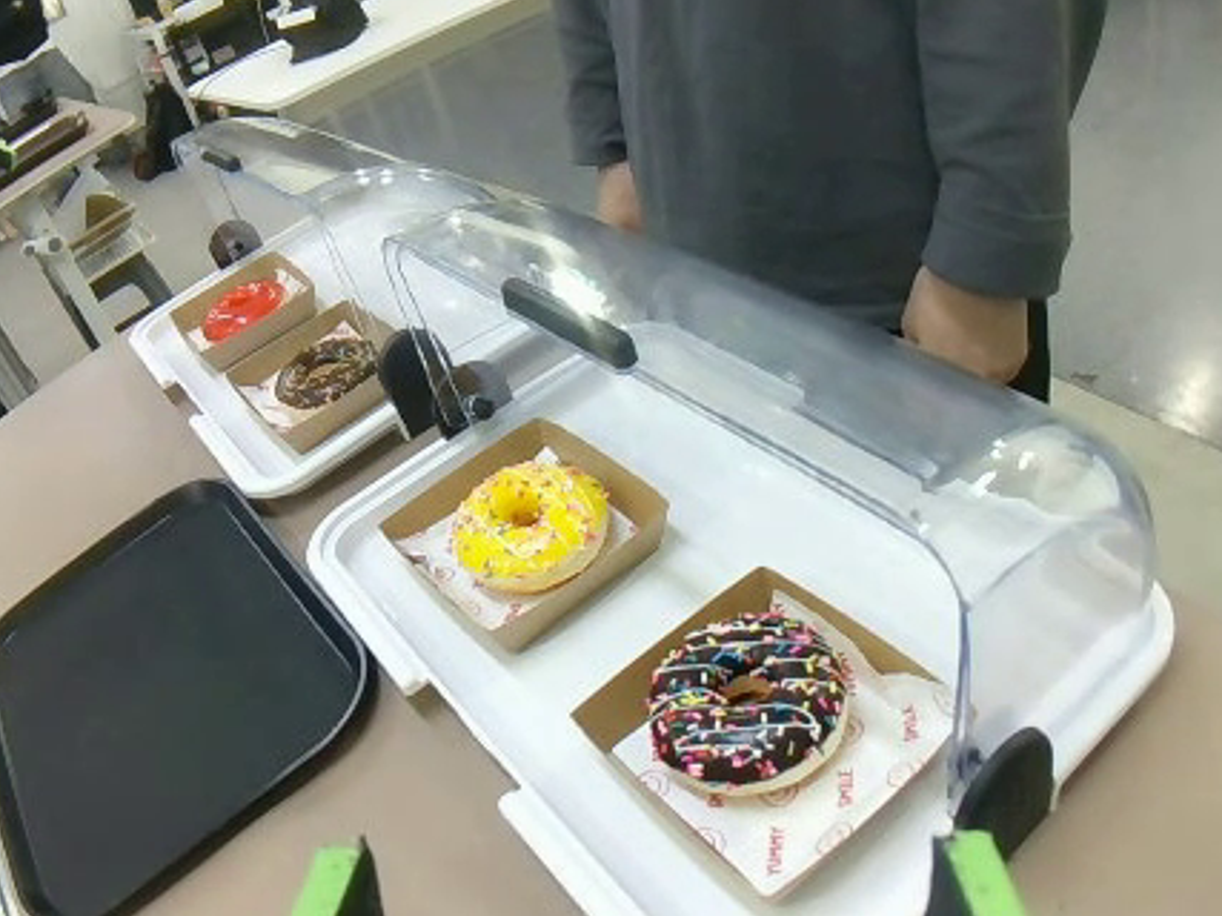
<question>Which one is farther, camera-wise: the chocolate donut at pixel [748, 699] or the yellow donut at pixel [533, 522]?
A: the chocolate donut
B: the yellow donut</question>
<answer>B</answer>
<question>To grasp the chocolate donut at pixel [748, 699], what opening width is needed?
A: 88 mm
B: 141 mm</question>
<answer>A</answer>
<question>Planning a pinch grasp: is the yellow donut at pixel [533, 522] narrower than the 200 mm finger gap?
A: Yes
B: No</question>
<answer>A</answer>
